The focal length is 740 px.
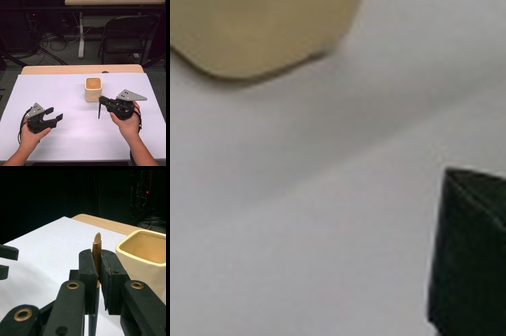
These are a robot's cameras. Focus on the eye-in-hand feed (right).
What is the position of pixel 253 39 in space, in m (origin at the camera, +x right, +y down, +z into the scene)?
(-0.033, -0.049, 0.285)

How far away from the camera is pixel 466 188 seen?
100mm

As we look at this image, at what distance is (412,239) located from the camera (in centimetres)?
26.7

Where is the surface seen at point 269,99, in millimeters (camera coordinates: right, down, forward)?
(-28, -27, 303)

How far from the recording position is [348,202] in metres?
0.27

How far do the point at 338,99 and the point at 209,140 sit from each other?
0.07m

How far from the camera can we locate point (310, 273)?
0.789 feet

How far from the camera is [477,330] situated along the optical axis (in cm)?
9.7

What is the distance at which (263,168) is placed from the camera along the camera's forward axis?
0.888 ft

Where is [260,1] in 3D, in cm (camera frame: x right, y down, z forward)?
(-2.9, -6.0, 27.3)

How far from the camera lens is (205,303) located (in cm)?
21.8

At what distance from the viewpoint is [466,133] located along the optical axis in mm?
324

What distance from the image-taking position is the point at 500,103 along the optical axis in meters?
0.35
